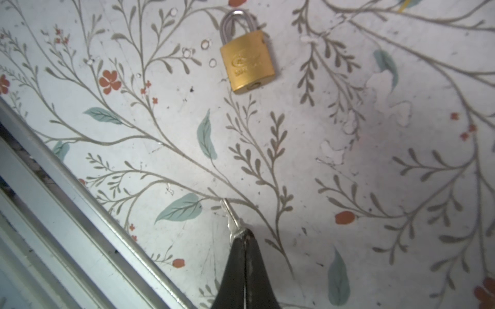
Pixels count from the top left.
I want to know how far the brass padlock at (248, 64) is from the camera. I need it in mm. About 91 millimeters from the camera.
